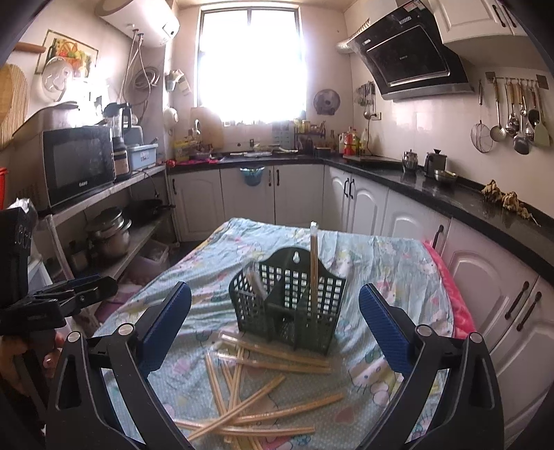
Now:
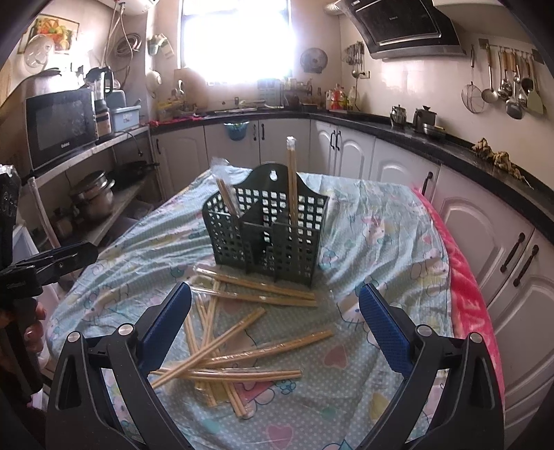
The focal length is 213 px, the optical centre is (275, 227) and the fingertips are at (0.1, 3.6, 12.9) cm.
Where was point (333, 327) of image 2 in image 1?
[344, 391]
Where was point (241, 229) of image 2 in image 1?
[266, 309]
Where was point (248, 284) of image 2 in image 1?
[270, 352]
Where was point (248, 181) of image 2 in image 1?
[272, 260]
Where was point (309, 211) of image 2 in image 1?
[327, 290]
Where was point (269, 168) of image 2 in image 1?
[292, 250]
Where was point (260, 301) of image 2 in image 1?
[280, 369]
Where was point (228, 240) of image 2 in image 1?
[252, 314]
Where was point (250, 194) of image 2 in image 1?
[273, 271]
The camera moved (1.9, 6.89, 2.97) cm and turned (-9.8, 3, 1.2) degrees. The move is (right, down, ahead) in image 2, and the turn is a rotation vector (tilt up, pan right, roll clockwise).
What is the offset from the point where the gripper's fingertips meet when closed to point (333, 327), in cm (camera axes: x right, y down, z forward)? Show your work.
In image 1: (344, 391)
Lens distortion: too large to triangulate
Depth ≈ 25.0 cm
Right of the camera ≈ 7.7 cm
Down from the camera ≈ 13.2 cm
From the fingertips = (right, down, depth) − fingertips = (7.7, 13.2, 25.0) − (0.1, 3.6, 12.9) = (7.6, 9.6, 12.1) cm
Between the fingers? no
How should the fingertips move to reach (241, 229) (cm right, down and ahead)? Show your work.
In image 1: (266, 309)
Lens distortion: too large to triangulate
Depth ≈ 30.1 cm
Right of the camera = (x − centre x) × depth / focal length = (241 − 275) × 30.1 / 213 = -4.8 cm
Down from the camera = (y − centre y) × depth / focal length = (229 − 227) × 30.1 / 213 = 0.3 cm
From the fingertips = (right, down, depth) − fingertips = (-4.8, 0.3, 30.1) − (0.1, 3.6, 12.9) = (-4.9, -3.3, 17.2) cm
Between the fingers? no
